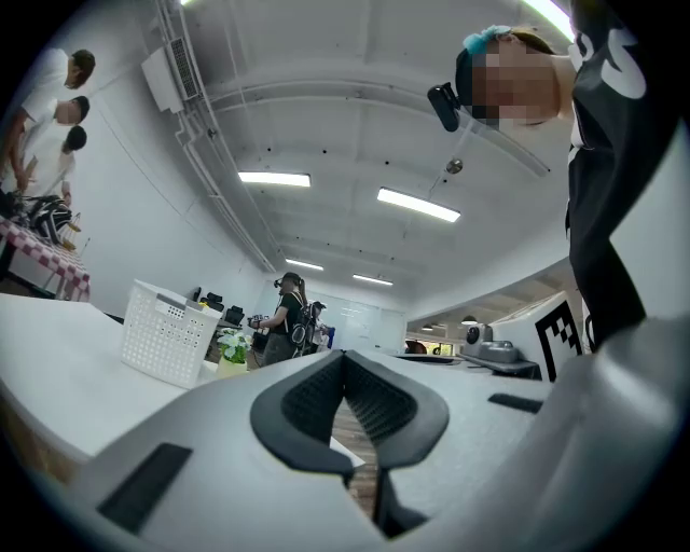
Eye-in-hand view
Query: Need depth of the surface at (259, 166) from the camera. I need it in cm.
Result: 276.0 cm
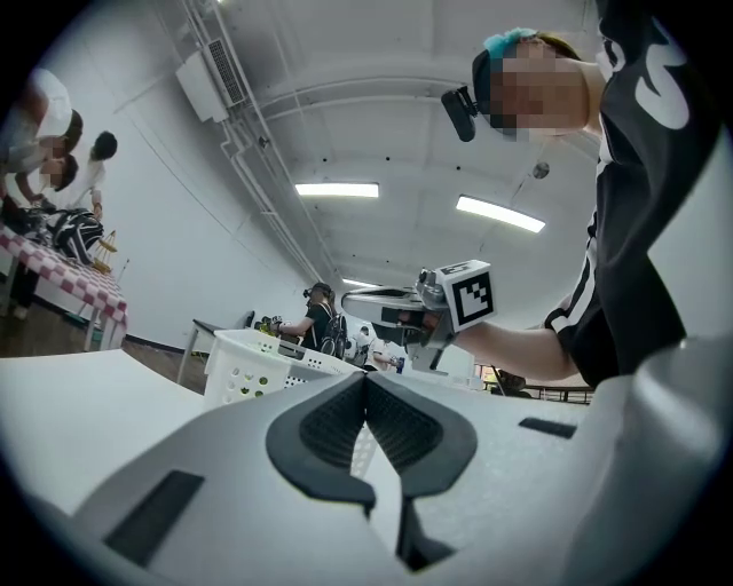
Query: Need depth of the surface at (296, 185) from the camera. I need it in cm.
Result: 209.1 cm
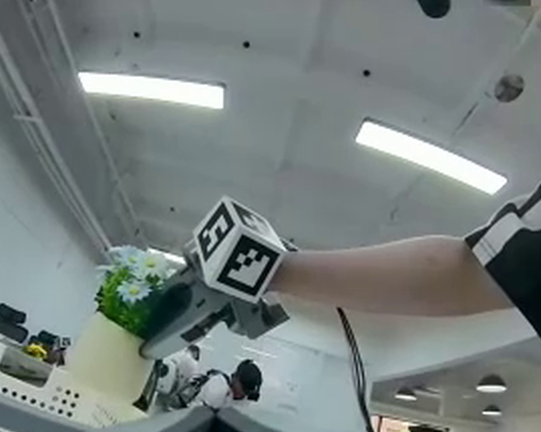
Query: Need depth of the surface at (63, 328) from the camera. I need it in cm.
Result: 419.3 cm
